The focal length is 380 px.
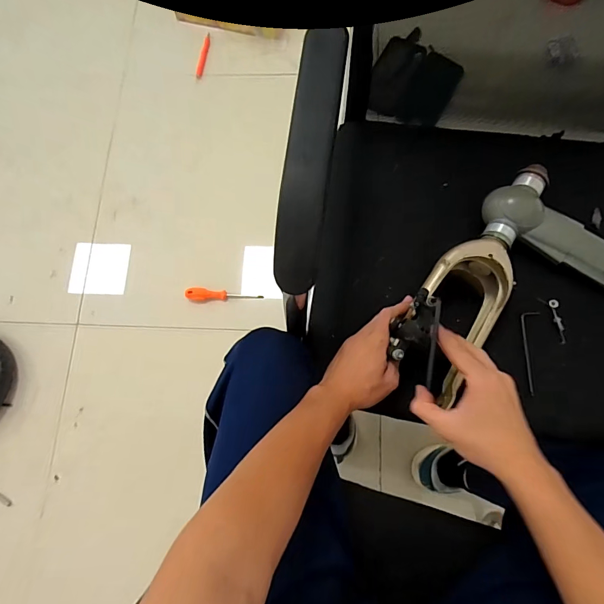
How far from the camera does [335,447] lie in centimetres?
78.5

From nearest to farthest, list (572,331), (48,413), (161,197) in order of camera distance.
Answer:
(572,331)
(48,413)
(161,197)

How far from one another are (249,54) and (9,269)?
3.156 feet

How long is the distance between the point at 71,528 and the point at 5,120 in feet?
3.874

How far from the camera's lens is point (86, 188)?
1.122 meters

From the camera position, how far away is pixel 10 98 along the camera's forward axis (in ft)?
3.869

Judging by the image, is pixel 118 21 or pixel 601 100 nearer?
pixel 601 100

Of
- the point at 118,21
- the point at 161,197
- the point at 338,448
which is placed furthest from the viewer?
the point at 118,21

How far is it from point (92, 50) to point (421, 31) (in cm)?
105.5

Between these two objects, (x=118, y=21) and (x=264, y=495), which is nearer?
(x=264, y=495)

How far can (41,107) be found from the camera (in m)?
1.165

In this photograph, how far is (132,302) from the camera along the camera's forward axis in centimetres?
106.6

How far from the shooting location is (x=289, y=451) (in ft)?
1.095

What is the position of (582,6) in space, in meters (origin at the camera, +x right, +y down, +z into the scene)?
(0.864, -0.911, 1.178)

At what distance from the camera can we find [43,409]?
955 mm

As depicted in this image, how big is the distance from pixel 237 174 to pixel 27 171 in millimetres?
621

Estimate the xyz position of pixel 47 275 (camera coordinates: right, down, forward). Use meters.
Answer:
(-0.710, -0.073, 1.065)

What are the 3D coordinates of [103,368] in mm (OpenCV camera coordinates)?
(-522, 175, 1003)

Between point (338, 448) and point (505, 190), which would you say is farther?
point (338, 448)

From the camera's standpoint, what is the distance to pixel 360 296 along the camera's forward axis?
21.11 inches

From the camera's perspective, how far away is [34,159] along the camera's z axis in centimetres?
114.3

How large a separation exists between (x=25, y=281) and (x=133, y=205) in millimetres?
363

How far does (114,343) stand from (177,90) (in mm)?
798
